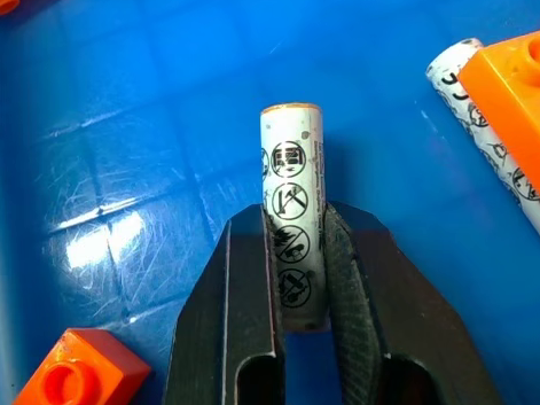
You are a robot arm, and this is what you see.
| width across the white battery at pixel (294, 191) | 0.011 metres. |
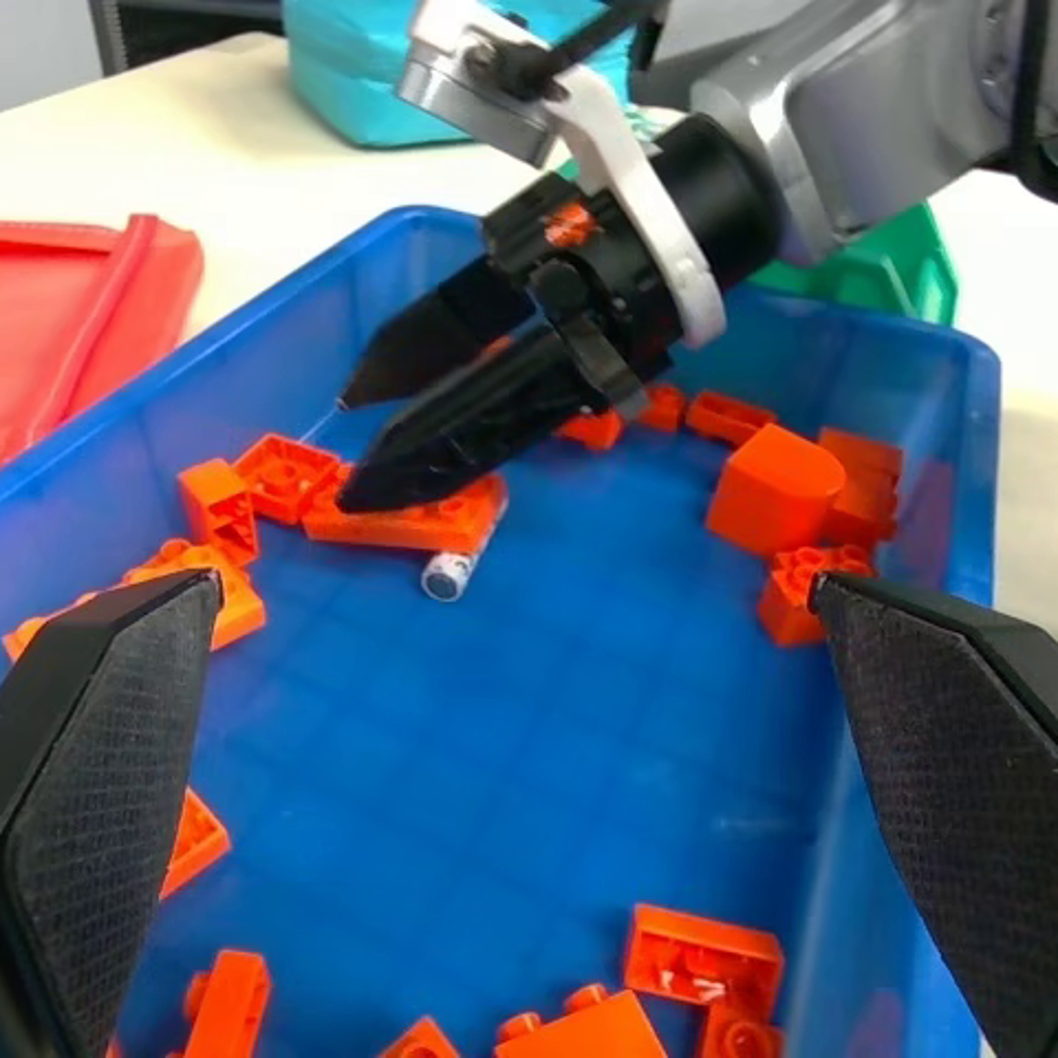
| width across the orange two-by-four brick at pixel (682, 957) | 0.017 metres. |
